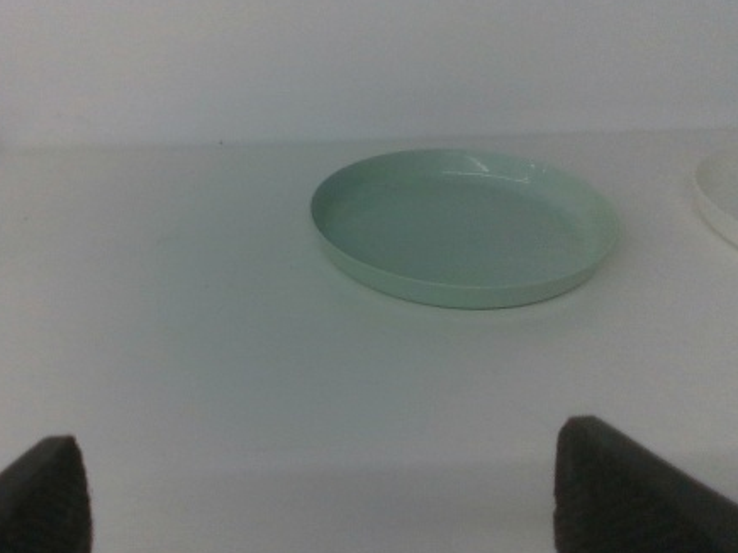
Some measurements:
The photo places the green bowl at (464, 226) at a depth of 510 mm.
The photo places pixel (41, 294) at a depth of 428 mm.
The photo places pixel (355, 158) at a depth of 615 mm.
The photo places pixel (662, 521) at a depth of 91 mm.
The photo places pixel (647, 12) at a depth of 616 mm.
The photo places pixel (715, 387) at a depth of 380 mm.
The distance between the lens and pixel (107, 441) is 329 mm.
The z-distance from the camera to pixel (294, 36) is 589 mm.
